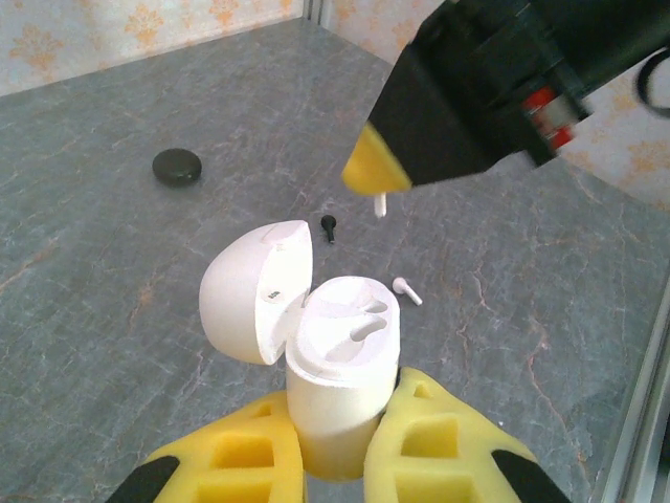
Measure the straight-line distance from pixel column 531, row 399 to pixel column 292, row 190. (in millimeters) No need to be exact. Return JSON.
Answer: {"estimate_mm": 308}
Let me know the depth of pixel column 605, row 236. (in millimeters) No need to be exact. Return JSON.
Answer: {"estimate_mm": 502}
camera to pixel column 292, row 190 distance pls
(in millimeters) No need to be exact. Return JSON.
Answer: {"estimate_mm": 458}
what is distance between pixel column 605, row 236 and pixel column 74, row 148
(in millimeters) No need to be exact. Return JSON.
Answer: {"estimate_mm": 625}
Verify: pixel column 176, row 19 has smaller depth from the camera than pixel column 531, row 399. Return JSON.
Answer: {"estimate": false}
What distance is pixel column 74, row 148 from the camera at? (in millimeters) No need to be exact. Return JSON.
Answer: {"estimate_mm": 443}
